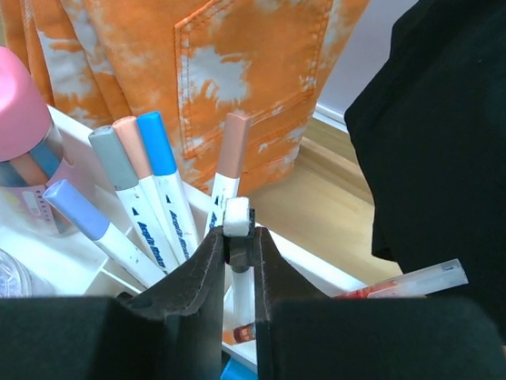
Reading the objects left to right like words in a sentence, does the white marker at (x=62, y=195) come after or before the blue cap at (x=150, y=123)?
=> before
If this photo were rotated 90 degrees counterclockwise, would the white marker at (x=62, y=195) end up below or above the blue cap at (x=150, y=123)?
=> below
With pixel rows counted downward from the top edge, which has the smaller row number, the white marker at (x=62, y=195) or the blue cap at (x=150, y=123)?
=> the blue cap
